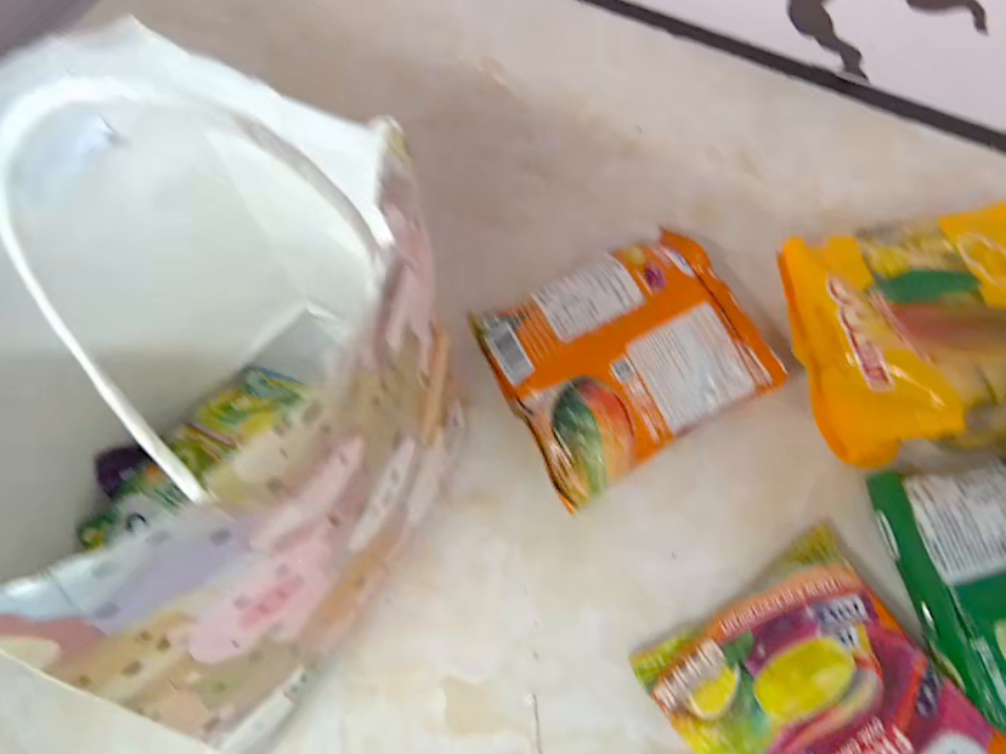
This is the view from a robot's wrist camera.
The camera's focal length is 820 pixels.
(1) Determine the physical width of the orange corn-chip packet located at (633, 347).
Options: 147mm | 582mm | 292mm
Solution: 147mm
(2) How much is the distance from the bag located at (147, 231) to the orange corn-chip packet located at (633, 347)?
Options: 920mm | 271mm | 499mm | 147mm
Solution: 271mm
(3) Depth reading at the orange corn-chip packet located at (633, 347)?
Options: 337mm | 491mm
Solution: 491mm
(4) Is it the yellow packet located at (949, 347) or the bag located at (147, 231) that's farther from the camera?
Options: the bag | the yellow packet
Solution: the yellow packet
